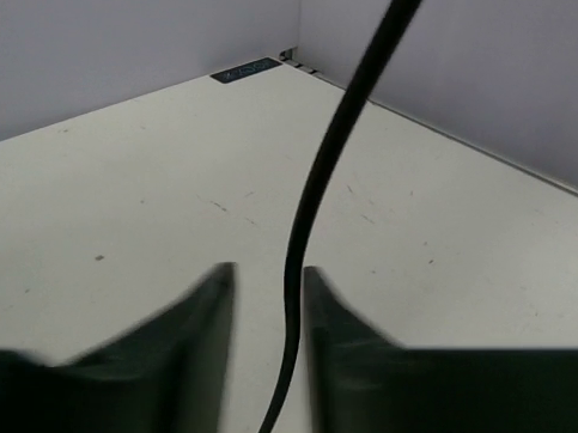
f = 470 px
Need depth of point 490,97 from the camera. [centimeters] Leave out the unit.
56.1
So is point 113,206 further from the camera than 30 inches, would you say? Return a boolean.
False
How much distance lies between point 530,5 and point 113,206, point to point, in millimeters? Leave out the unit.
469
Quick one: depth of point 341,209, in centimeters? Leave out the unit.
43.4
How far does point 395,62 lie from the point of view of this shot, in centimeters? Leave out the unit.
62.9
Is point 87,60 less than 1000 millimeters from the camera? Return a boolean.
True
